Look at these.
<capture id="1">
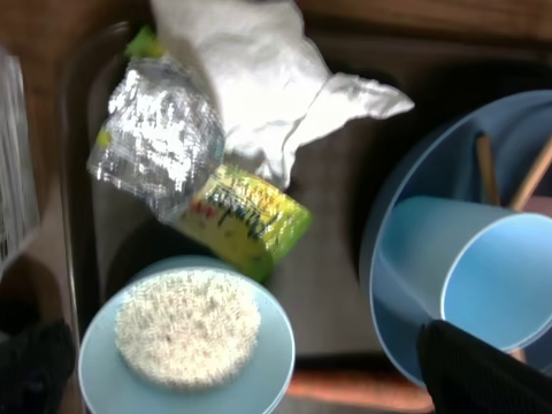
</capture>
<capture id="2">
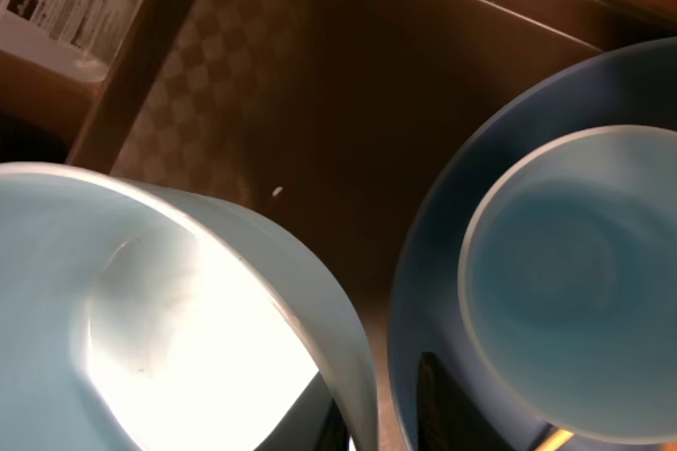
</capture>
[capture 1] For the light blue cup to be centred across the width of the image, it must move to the right.
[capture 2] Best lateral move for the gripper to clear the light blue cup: left.
